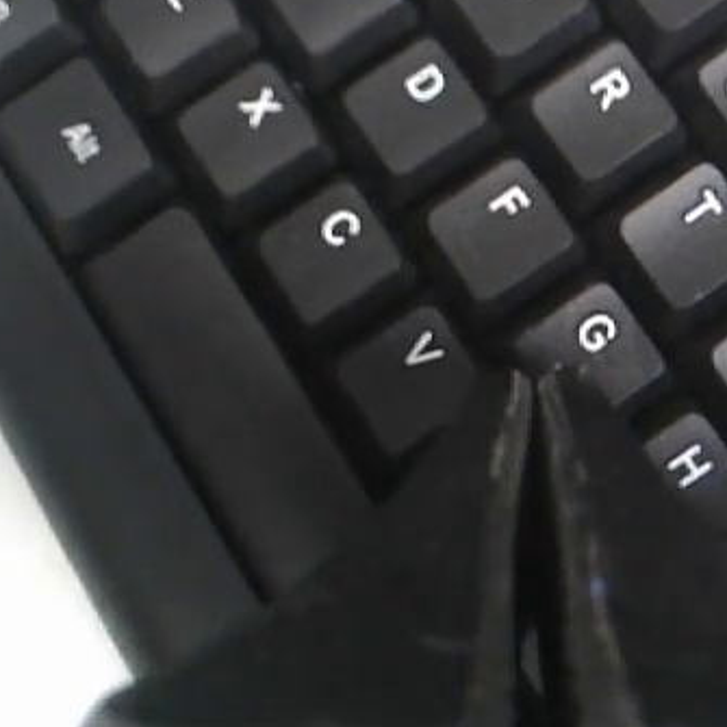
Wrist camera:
Q1. Is the separation between the keyboard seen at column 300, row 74 and the tool tip below 1.5 inches?
[1] Yes
[2] No
A1. 2

